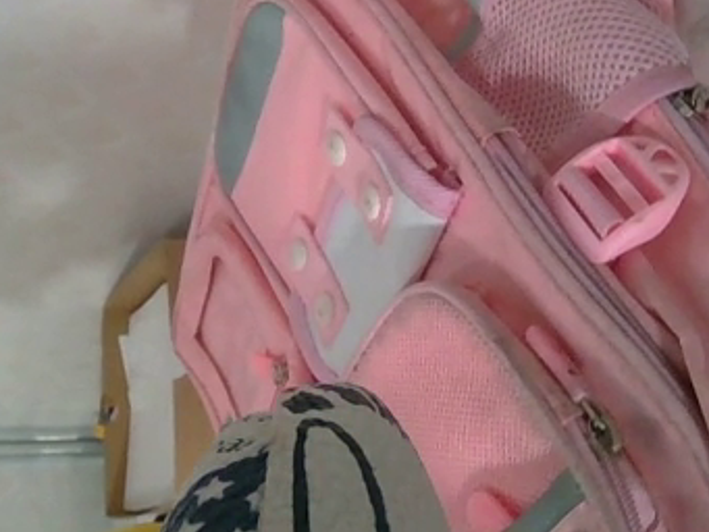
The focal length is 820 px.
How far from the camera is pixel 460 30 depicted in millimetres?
287

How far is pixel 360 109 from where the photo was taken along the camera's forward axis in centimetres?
31.7

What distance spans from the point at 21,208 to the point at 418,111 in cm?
49.1

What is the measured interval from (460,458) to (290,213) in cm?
16.0

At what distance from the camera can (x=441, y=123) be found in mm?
284

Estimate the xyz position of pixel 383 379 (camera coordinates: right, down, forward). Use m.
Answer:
(0.010, 0.041, 0.301)

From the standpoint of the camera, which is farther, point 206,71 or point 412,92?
point 206,71

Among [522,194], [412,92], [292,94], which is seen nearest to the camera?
[522,194]

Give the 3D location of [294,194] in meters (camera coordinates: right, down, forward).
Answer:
(-0.028, -0.033, 0.378)

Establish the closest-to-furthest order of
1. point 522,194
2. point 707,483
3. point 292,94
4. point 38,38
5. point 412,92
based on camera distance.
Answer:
point 707,483 → point 522,194 → point 412,92 → point 292,94 → point 38,38

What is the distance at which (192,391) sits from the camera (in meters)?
0.63

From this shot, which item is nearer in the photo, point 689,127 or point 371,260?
point 689,127

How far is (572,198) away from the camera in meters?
0.24

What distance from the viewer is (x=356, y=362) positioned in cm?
32.5

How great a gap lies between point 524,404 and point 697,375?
0.05 m

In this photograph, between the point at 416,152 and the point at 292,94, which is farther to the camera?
the point at 292,94

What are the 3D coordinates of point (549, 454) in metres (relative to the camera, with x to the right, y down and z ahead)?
(0.055, 0.053, 0.231)

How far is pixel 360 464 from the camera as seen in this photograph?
0.08 m

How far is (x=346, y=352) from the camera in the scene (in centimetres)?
33.7

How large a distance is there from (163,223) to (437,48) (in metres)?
0.50

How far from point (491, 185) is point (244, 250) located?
195mm

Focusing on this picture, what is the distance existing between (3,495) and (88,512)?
108 millimetres

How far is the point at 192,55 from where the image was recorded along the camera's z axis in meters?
0.59
